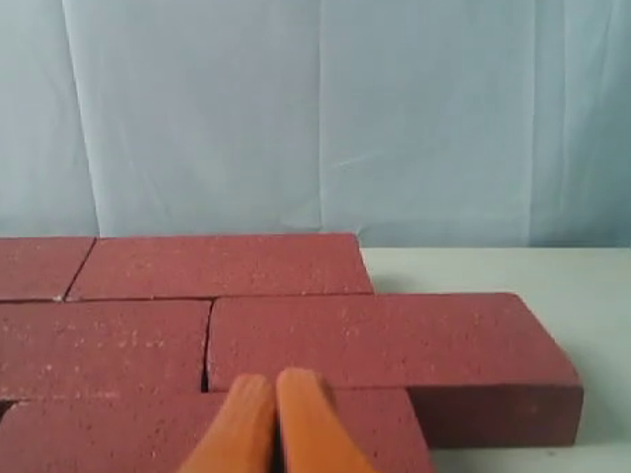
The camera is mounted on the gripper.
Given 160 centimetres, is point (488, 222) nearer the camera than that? yes
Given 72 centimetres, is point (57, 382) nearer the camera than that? yes
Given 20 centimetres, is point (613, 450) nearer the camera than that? no
